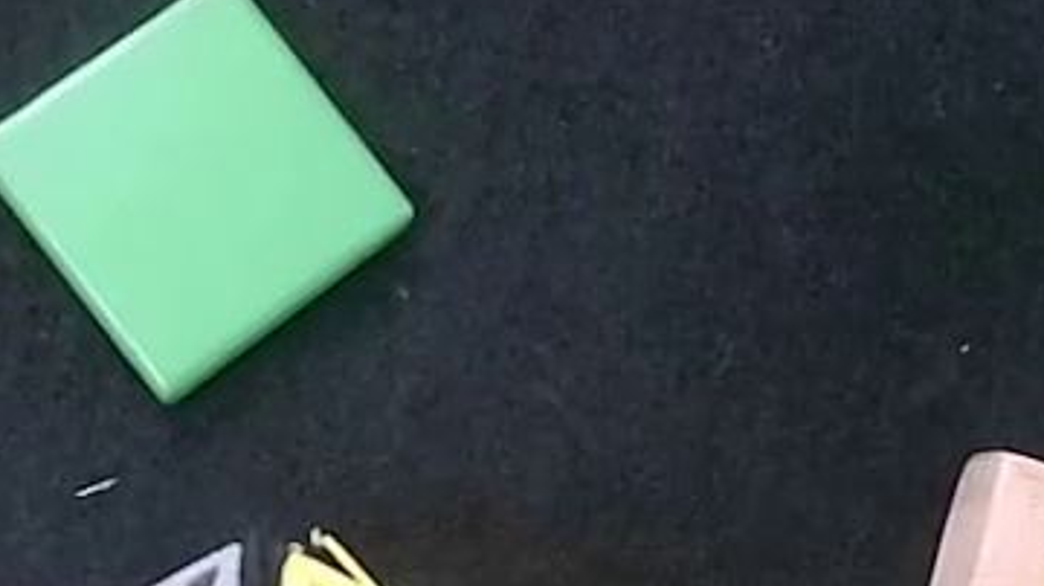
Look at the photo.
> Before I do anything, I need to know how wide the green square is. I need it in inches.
1.4in
